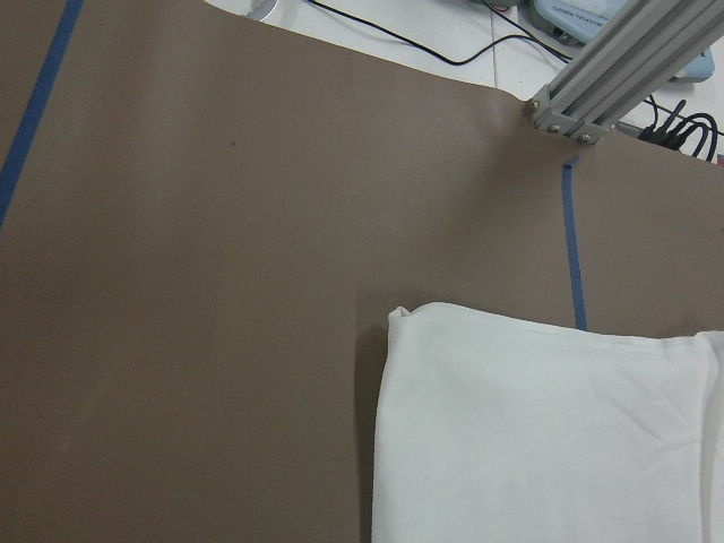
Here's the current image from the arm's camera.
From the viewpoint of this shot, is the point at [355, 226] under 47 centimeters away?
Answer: yes
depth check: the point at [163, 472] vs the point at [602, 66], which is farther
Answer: the point at [602, 66]
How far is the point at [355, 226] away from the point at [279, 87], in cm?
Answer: 12 centimeters
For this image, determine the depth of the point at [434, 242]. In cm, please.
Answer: 39 centimeters
